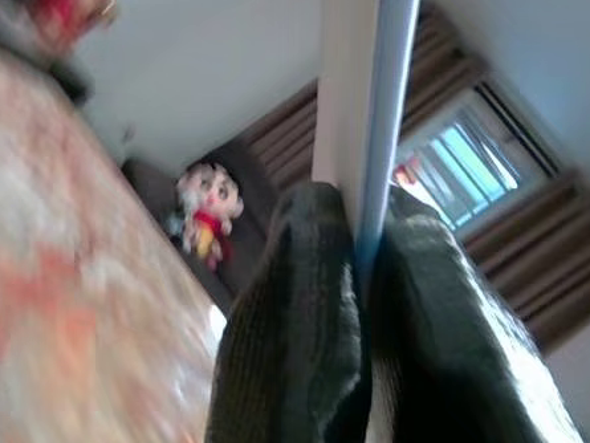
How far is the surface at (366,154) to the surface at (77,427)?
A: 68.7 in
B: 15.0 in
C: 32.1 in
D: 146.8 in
B: 15.0 in
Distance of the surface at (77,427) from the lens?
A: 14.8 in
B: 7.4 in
A: 14.8 in
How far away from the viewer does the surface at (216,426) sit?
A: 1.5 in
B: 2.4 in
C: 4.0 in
B: 2.4 in
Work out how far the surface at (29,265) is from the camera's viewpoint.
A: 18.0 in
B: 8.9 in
A: 18.0 in
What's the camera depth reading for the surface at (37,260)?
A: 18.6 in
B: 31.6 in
A: 18.6 in
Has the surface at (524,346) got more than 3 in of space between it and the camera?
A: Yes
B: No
B: No
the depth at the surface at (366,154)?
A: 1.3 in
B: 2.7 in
B: 2.7 in
